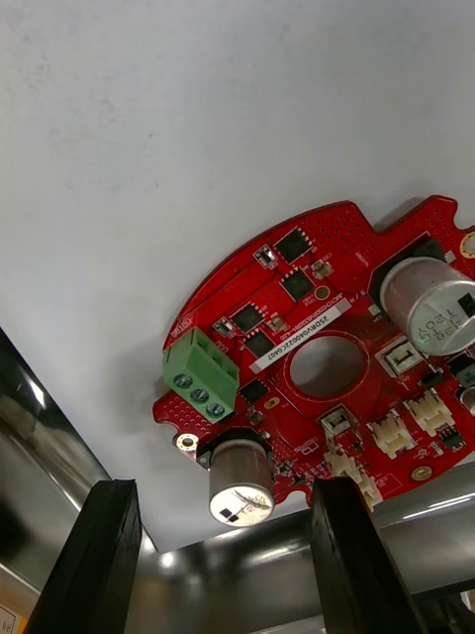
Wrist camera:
Who is nearer to the camera, the point at (93,514) or the point at (297,78)? -> The point at (297,78).
what is distance of the point at (260,159) to the camera -> 7.4 centimetres.
Not the pixel distance, the real one: how far is the point at (297,78) from the point at (450,307)? -> 4.9 centimetres.
Are the camera and the point at (239,428) separated by more than 5 centimetres? Yes or no? -> Yes.
